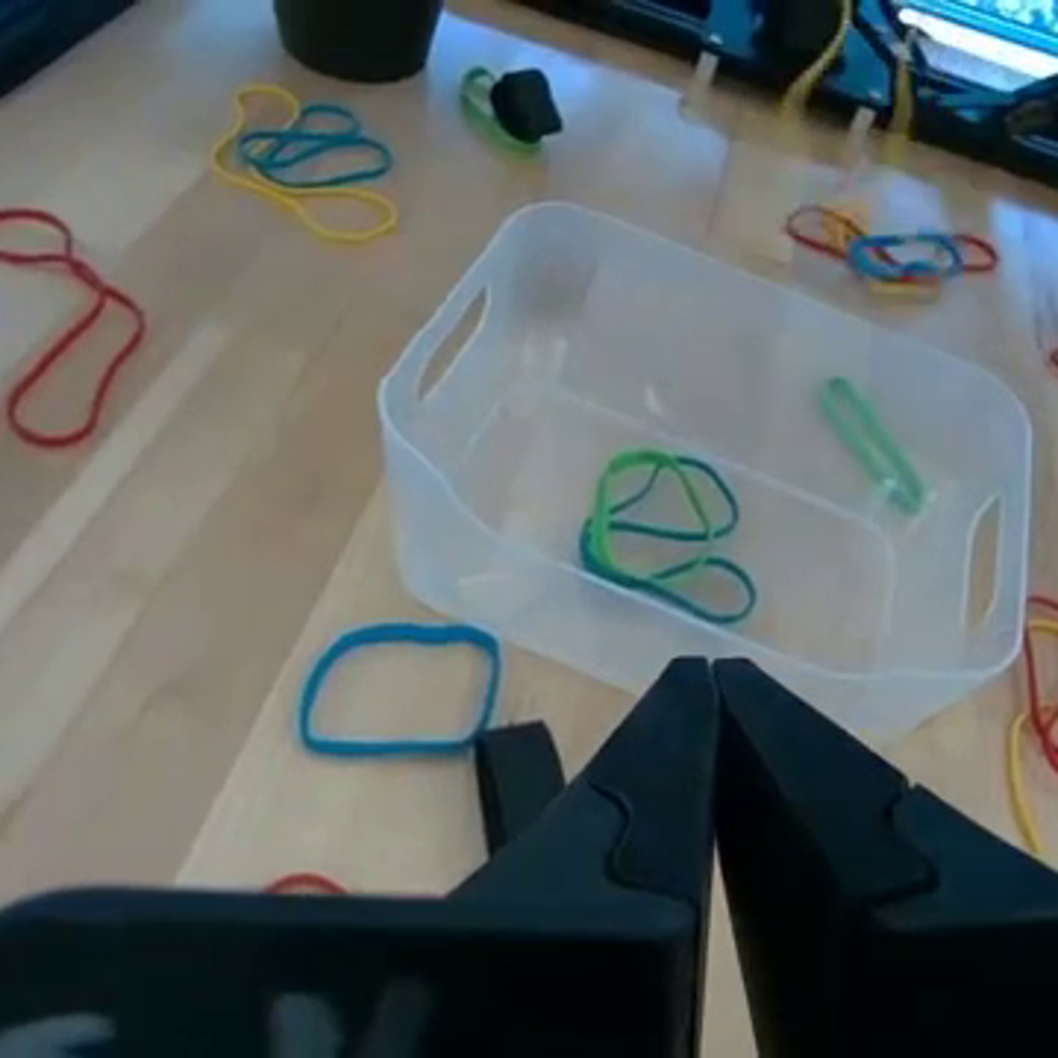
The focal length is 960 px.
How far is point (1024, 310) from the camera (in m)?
0.523
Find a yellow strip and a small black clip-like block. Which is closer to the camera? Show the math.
Yellow strip: at (289, 195), depth ≈ 43.9 cm
Small black clip-like block: at (518, 92), depth ≈ 49.5 cm
Depths: 43.9 < 49.5
Answer: yellow strip
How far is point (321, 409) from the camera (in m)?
0.364
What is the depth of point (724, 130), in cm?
57.0
